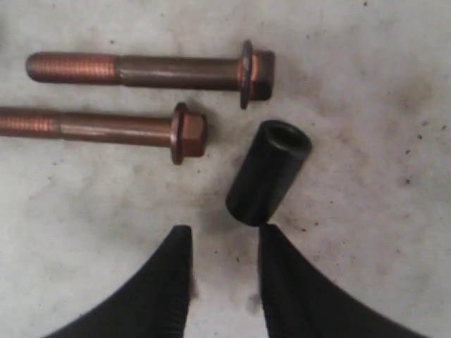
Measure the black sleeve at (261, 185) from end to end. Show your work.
True size ≈ 4.0 cm
Endpoints: (243, 223), (292, 125)
Apparent size = √((292 − 243)² + (223 − 125)²) = 110 px
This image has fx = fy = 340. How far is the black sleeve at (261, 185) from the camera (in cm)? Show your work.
Distance from the camera = focal length × true size ÷ apparent size = 340 × 4.0 ÷ 110 = 12.4 cm
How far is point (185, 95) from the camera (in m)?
0.123
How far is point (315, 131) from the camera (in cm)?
13.0
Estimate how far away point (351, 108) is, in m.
0.127
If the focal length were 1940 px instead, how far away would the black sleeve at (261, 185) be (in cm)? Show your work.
Distance from the camera = focal length × true size ÷ apparent size = 1940 × 4.0 ÷ 110 = 70.5 cm
